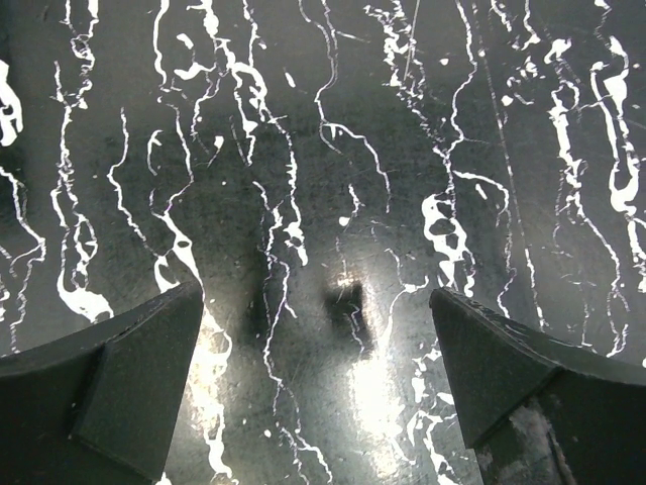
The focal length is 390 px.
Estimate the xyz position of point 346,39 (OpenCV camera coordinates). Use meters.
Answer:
(0.014, -0.133, 0.253)

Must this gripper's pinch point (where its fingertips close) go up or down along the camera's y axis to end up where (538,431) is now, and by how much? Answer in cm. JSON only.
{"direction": "down", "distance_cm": 1.9}

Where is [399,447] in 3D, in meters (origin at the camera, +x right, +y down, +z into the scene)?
(0.045, 0.120, 0.234)

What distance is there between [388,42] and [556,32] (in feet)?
0.389

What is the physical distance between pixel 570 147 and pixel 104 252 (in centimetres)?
30.3

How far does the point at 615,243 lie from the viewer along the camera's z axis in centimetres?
25.7

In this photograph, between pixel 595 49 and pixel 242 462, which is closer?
pixel 242 462

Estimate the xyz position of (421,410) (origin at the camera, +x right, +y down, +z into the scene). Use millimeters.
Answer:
(59, 99, 237)

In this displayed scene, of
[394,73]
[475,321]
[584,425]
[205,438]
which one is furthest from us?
[394,73]

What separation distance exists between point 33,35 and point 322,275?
0.745 feet

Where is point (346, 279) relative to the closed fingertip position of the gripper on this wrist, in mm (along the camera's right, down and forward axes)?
(15, 1, 90)

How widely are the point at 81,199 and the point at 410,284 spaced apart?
20.3 centimetres

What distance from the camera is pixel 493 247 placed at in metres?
0.249

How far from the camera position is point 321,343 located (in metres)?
0.235

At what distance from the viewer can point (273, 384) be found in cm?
23.1

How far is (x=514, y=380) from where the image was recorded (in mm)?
90

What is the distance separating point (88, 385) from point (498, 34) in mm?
300

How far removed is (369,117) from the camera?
250 millimetres

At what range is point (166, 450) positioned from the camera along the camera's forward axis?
11.5 centimetres

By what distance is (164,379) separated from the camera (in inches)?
4.40

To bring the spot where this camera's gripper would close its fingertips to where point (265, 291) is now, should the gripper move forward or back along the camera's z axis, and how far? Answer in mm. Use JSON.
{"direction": "forward", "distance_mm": 86}

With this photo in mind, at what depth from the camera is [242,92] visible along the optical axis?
0.244 m

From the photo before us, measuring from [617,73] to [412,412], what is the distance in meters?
0.266

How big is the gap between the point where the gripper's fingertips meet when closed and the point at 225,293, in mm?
101

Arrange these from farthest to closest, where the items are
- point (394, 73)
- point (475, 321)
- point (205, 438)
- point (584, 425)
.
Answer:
point (394, 73) → point (205, 438) → point (475, 321) → point (584, 425)

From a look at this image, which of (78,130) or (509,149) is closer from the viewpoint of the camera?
(78,130)

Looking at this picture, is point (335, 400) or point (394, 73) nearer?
point (335, 400)
